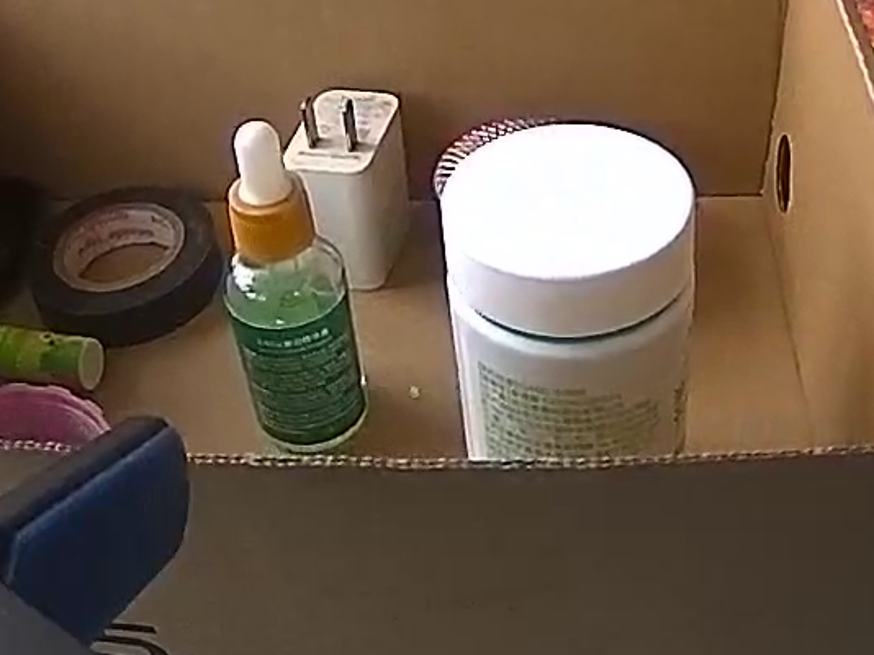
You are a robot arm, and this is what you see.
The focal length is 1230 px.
(1) If the lid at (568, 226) is tapped gently on its left side as the camera sees it, so it shifts a bit, are the tape roll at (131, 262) and the lid further apart or closer together afterwards?
Solution: Further apart.
(2) If the image were flipped top to bottom before planning, on which side, right or left, would the tape roll appear?
Solution: Left.
